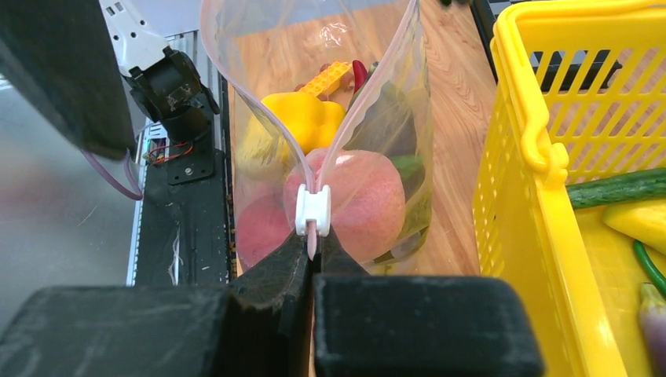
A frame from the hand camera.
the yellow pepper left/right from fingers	left by 0.013 metres
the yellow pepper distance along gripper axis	0.099 metres
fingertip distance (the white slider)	0.048 metres
